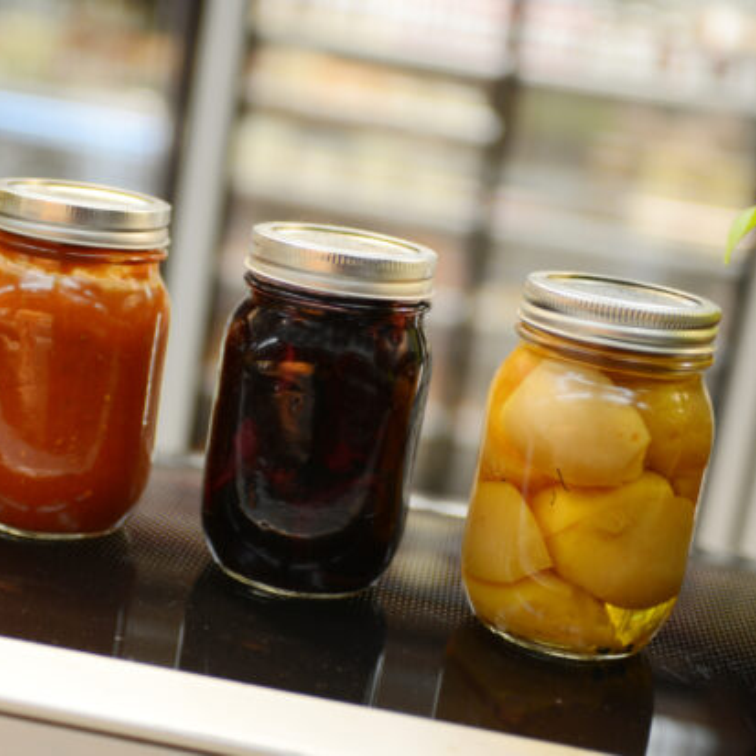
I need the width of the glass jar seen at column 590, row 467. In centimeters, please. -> roughly 7.8cm
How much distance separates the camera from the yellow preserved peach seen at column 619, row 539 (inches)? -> It's 24.3in away.
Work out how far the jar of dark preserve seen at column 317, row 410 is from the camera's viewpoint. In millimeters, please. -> Its depth is about 635mm.
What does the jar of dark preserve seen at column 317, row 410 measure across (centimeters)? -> The jar of dark preserve seen at column 317, row 410: about 7.5cm.
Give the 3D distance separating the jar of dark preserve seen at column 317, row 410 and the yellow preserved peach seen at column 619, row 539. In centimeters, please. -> I'd say 11.7cm.
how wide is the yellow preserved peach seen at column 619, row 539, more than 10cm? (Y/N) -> N
